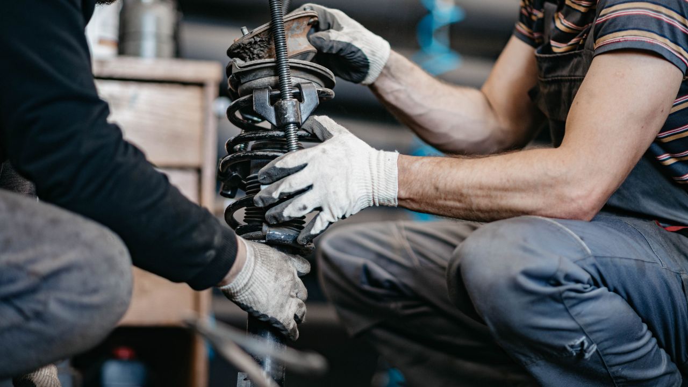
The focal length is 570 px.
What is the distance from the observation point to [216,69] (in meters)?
1.64

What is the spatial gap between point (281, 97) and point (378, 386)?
3.72 ft

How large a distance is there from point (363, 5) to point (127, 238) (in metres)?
1.56

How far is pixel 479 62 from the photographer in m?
2.28

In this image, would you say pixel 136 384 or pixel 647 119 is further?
pixel 136 384

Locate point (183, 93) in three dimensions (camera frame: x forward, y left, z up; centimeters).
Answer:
(164, 46, 29)

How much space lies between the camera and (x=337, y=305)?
4.96 ft

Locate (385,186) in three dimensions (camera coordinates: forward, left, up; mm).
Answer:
(1051, -75, 13)

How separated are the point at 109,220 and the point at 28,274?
122 millimetres

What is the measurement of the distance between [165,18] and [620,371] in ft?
5.12

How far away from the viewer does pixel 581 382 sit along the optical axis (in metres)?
1.03

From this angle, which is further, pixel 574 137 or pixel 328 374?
pixel 328 374

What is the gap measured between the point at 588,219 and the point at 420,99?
1.86 ft

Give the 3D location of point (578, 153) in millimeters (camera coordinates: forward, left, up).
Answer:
(996, -407, 70)

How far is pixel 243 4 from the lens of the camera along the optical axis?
6.84 ft

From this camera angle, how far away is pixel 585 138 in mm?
999

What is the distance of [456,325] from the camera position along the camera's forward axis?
137cm

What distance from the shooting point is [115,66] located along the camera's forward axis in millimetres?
1598

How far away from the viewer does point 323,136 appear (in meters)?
1.05

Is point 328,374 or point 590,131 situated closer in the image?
point 590,131

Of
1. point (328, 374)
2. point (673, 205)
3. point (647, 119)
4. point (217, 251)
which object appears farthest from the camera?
point (328, 374)

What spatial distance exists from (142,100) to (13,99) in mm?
943

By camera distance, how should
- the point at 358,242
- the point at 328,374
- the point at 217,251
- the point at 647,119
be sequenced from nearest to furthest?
the point at 217,251, the point at 647,119, the point at 358,242, the point at 328,374
